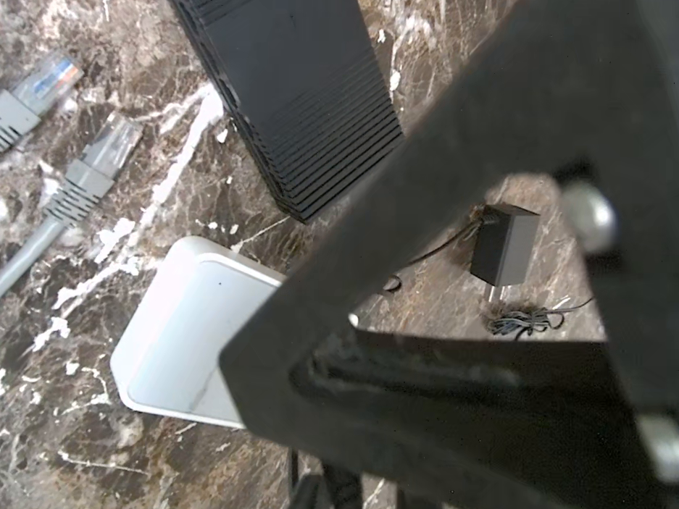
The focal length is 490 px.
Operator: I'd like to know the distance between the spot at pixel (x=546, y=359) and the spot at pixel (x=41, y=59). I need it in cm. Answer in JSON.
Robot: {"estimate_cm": 18.4}
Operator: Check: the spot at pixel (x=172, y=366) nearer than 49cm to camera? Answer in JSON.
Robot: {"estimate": true}
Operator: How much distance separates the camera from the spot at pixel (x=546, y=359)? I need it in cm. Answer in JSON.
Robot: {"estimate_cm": 7.4}
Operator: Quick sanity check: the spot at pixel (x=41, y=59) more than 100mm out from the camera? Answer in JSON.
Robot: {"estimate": true}
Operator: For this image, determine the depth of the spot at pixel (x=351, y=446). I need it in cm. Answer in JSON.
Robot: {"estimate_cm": 7.4}
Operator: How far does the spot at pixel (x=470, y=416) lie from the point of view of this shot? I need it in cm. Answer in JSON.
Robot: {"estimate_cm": 6.8}
